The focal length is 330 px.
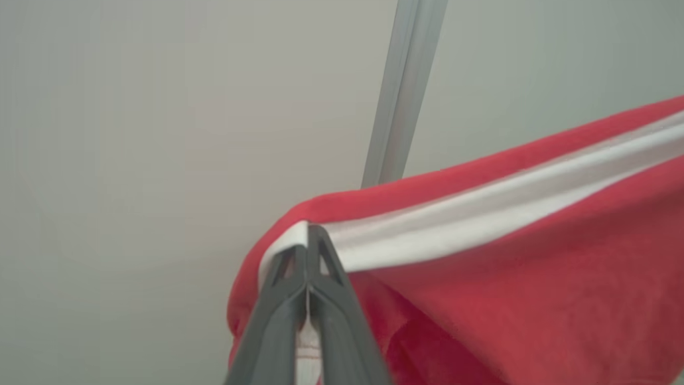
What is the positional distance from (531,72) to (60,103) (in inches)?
19.73

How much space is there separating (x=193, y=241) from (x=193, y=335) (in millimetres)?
122

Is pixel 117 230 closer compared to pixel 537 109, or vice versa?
pixel 117 230

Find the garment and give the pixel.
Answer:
(550,271)

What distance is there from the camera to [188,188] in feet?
0.926

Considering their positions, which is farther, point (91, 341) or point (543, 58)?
point (543, 58)

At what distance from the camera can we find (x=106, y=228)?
0.253 meters

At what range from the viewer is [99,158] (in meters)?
0.234

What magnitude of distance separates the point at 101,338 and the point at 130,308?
4.1 centimetres

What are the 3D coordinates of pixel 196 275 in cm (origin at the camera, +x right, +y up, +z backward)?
(-15.0, -8.5, -31.9)

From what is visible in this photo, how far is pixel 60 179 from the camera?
22.3cm

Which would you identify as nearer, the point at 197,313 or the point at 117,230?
the point at 117,230

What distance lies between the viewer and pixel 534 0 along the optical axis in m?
0.401

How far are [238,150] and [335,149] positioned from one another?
11.1cm

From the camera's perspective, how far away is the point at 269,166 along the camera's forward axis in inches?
12.69

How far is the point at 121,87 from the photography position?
22.7 cm

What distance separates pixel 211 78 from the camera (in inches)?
10.33

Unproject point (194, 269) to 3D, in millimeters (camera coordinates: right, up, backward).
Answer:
(-150, -78, -314)
